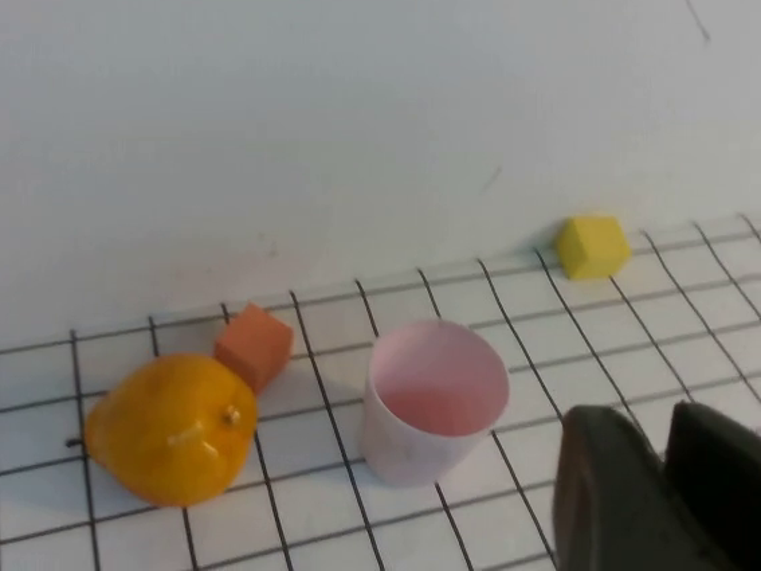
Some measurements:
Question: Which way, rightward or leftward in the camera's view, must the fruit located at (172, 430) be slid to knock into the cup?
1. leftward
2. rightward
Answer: 2.

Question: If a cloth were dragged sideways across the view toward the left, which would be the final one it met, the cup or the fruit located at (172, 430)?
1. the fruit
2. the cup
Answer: 1.

